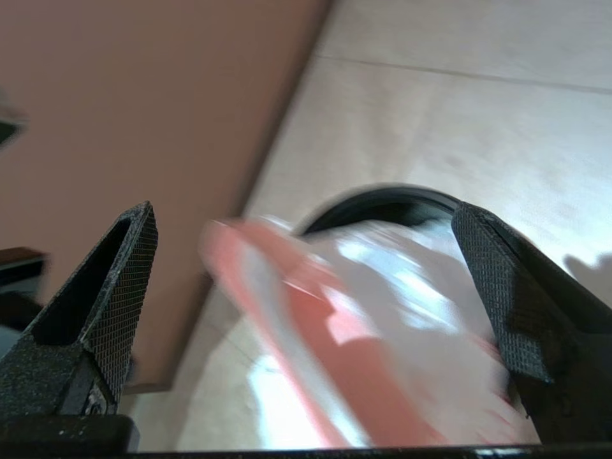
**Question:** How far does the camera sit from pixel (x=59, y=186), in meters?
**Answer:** 0.613m

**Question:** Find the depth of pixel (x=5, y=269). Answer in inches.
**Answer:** 7.6in

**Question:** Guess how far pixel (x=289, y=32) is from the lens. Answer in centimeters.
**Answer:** 82.0cm

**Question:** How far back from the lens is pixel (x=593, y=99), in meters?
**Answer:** 0.549m

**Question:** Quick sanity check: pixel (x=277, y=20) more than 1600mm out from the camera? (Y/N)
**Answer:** N

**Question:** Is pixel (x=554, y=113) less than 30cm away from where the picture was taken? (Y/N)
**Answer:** N

